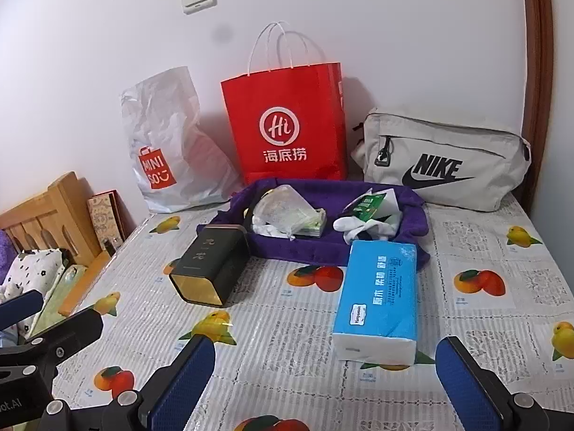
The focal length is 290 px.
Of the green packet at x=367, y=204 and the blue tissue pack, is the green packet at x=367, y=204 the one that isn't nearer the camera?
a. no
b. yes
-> b
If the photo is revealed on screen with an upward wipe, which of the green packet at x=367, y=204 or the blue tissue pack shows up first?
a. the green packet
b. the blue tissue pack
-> b
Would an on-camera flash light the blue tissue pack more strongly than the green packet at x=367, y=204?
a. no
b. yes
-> b
